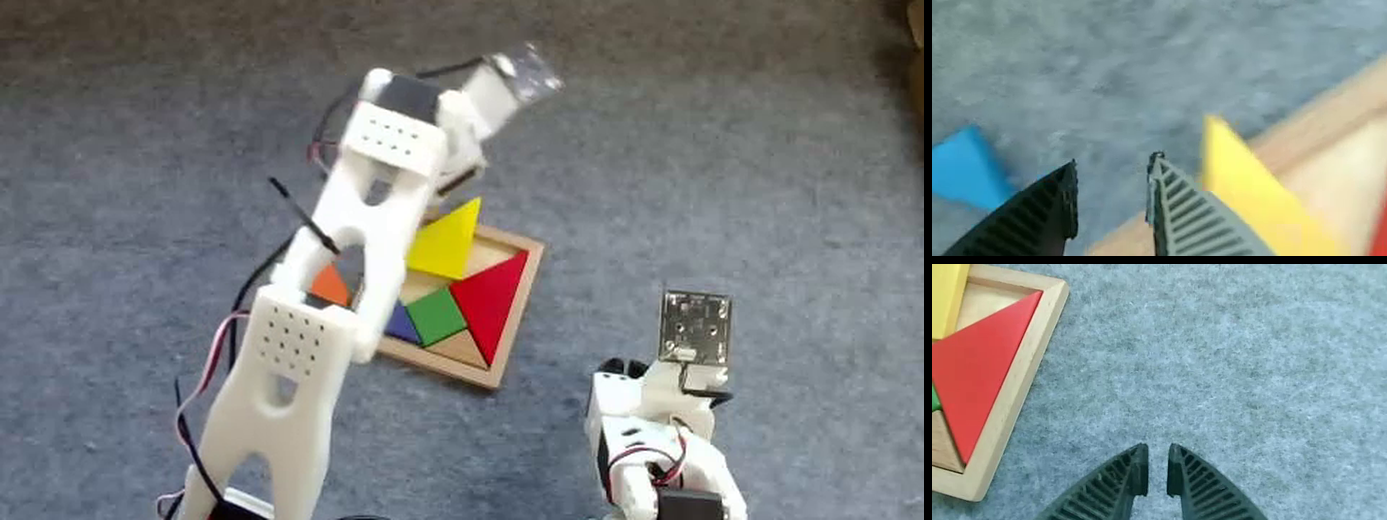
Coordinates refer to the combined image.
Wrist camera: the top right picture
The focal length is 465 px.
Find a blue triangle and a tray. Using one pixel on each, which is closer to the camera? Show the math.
Blue triangle: pixel (959, 171), depth ≈ 15.4 cm
Tray: pixel (1352, 103), depth ≈ 12.6 cm
Comparison: 12.6 < 15.4
Closer to the camera: tray
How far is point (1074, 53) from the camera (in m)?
0.149
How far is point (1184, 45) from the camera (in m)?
0.141
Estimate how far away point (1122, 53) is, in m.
0.146
